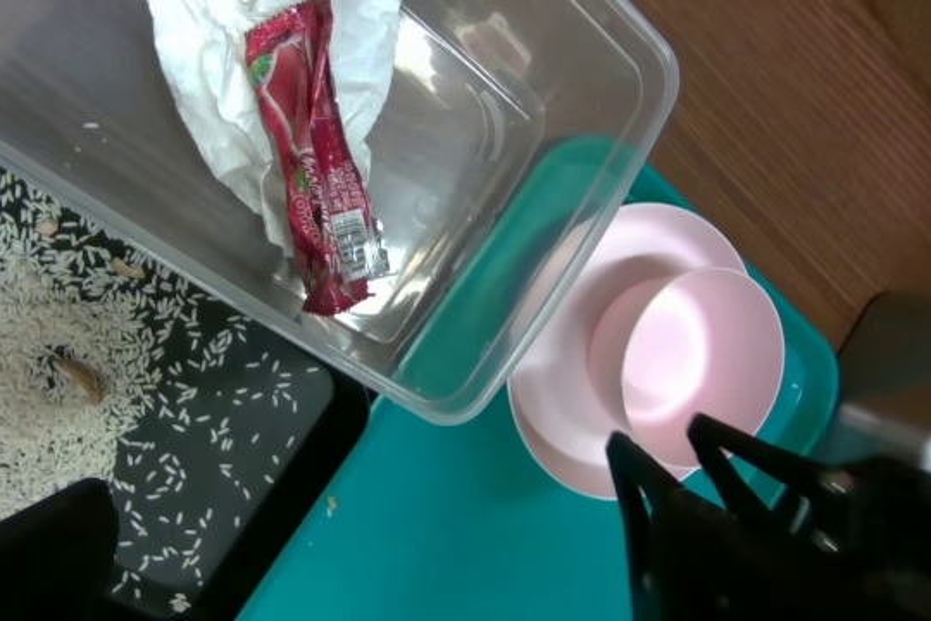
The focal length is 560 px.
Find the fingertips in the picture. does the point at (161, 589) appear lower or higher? lower
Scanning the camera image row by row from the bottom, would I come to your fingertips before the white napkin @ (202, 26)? yes
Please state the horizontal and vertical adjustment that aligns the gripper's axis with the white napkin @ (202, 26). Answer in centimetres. 7.9 left / 7.7 up
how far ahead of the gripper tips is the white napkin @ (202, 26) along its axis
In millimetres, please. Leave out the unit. 196
